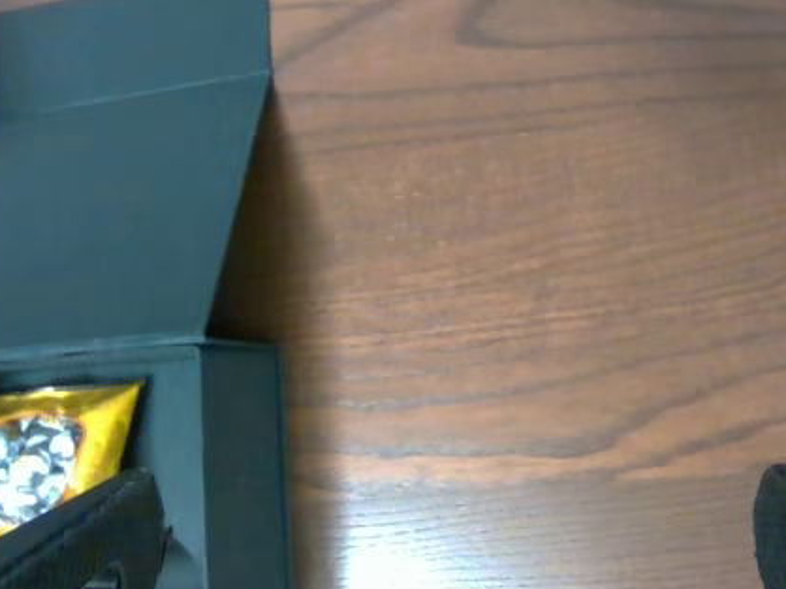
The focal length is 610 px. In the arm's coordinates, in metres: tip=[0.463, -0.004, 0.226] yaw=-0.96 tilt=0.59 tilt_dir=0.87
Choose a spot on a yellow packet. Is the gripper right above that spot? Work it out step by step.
Yellow packet: at (47, 433)
Spot straight below the gripper: (526, 419)
Offset right in the picture ≈ -0.258 m
Offset up in the picture ≈ -0.009 m
Picture right, in the arm's axes = (cos(yaw), sin(yaw)) = (cos(-0.96), sin(-0.96)) = (0.574, -0.819)
Picture up, in the arm's axes = (-sin(yaw), cos(yaw)) = (0.819, 0.574)
Move = offset right · picture right + offset up · picture up = -0.258 · (0.574, -0.819) + (-0.009) · (0.819, 0.574) = (-0.155, 0.206) m
New position = tip + move = (0.463, -0.004) + (-0.155, 0.206) = (0.308, 0.202) m
Distance to move = √((-0.155)² + 0.206²) = 0.258 m
Lined up (within 0.02 m)? 0.258 ≥ 0.02, so no
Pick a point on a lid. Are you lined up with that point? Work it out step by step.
Lid: at (64, 258)
Spot straight below the gripper: (526, 419)
Offset right in the picture ≈ -0.234 m
Offset up in the picture ≈ 0.082 m
Picture right, in the arm's axes = (cos(yaw), sin(yaw)) = (cos(-0.96), sin(-0.96)) = (0.574, -0.819)
Picture up, in the arm's axes = (-sin(yaw), cos(yaw)) = (0.819, 0.574)
Move = offset right · picture right + offset up · picture up = -0.234 · (0.574, -0.819) + 0.082 · (0.819, 0.574) = (-0.067, 0.239) m
New position = tip + move = (0.463, -0.004) + (-0.067, 0.239) = (0.396, 0.235) m
Distance to move = √((-0.067)² + 0.239²) = 0.248 m
Lined up (within 0.02 m)? 0.248 ≥ 0.02, so no
